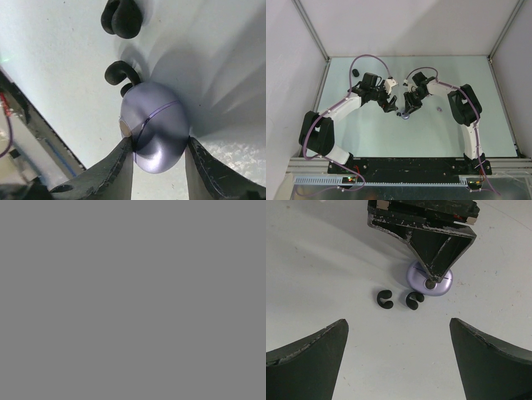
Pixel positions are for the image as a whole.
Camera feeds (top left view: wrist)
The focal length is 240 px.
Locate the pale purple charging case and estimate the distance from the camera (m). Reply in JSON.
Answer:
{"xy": [155, 127], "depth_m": 0.128}

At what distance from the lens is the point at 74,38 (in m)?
0.196

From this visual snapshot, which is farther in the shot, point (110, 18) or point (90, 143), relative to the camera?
point (90, 143)

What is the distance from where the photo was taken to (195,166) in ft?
0.336

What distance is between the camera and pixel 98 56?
183 mm

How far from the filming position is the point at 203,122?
134 millimetres

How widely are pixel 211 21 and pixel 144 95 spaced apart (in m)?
0.052

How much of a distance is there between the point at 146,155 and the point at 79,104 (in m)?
0.137

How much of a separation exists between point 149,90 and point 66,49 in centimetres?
11.1

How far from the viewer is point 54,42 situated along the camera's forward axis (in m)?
0.227

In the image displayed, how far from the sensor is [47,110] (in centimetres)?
35.0

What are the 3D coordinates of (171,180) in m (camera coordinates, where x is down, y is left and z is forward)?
(0.066, -0.032, 0.194)

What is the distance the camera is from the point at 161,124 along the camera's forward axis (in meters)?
0.128

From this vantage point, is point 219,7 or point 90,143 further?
point 90,143

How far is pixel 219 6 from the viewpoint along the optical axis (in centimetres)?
9.6

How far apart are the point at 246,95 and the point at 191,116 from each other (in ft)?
0.131

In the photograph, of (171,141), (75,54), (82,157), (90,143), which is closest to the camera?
(171,141)

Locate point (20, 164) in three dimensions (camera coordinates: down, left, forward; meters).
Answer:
(0.228, 0.393, 0.891)
